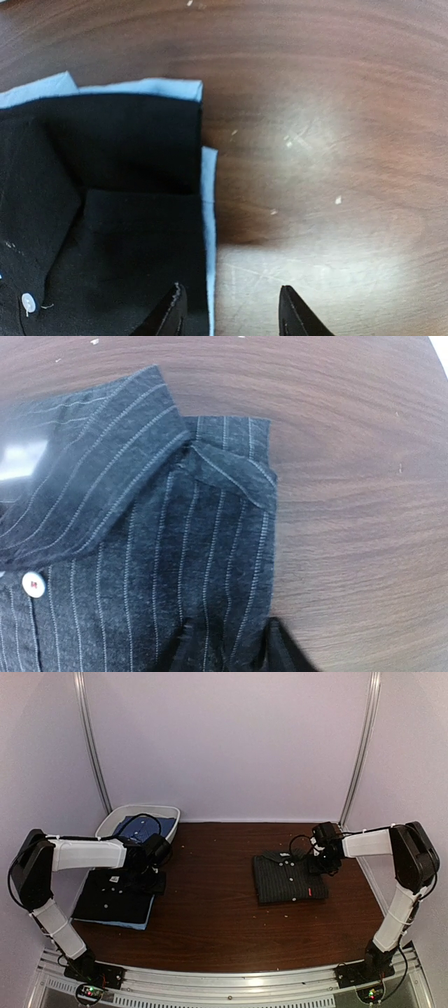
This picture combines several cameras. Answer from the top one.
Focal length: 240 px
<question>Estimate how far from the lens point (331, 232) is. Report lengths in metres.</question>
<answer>About 0.128m</answer>
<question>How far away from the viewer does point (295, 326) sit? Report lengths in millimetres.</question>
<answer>About 66mm</answer>
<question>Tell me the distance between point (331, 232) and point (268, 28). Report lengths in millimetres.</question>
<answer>About 127mm</answer>
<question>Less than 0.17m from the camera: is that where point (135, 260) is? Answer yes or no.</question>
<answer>Yes</answer>
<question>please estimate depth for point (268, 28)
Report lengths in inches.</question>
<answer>About 4.7in</answer>
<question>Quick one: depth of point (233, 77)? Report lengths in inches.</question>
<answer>About 4.9in</answer>
